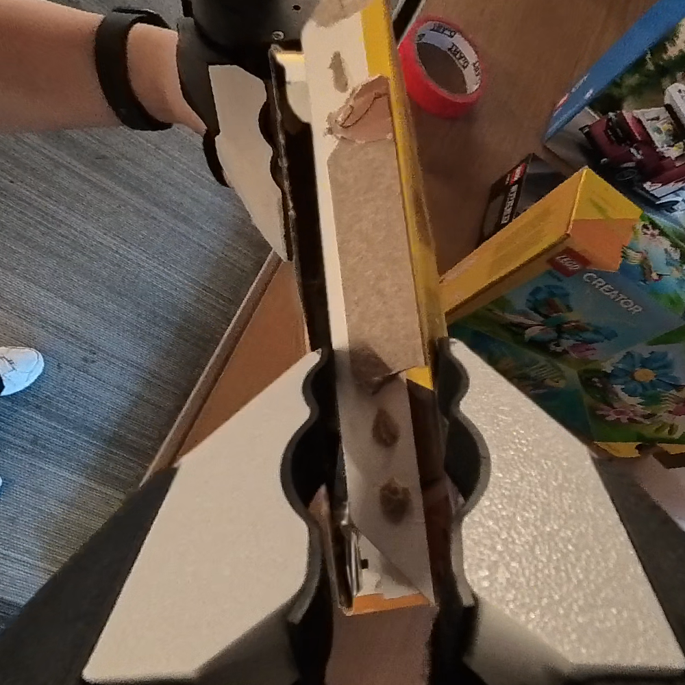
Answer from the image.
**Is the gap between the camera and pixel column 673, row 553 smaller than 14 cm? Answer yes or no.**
Yes

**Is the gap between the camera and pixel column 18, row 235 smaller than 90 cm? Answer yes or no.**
No

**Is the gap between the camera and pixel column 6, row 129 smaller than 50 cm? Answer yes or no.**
Yes

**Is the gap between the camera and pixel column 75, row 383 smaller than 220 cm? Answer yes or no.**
Yes

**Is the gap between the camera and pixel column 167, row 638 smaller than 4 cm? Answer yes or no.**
No

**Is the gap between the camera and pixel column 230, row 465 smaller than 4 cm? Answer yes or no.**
No

